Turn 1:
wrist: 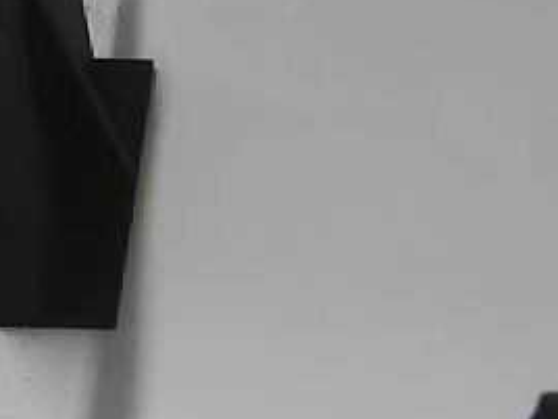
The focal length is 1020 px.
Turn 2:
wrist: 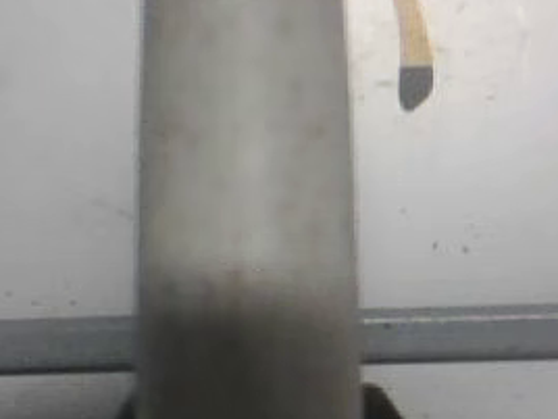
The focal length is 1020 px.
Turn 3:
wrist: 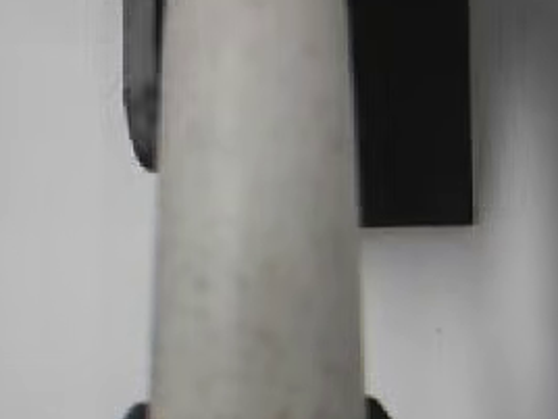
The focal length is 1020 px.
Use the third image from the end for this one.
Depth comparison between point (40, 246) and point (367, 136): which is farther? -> point (367, 136)
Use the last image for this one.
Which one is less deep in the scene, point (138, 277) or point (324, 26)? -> point (324, 26)
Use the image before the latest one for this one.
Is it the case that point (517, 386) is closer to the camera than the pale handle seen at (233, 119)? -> no
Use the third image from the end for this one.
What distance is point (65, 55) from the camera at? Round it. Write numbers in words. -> forty-one centimetres
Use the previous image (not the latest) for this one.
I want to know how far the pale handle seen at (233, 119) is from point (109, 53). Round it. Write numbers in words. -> eight centimetres
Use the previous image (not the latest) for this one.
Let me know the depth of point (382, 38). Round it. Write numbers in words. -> sixteen centimetres
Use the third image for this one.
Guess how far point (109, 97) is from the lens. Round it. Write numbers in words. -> twenty-seven centimetres
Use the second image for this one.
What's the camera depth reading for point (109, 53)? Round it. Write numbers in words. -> sixteen centimetres
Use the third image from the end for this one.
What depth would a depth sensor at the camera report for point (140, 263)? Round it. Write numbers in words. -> forty-three centimetres
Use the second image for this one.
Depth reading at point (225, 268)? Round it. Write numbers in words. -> nine centimetres
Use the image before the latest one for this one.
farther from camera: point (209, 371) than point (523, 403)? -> no
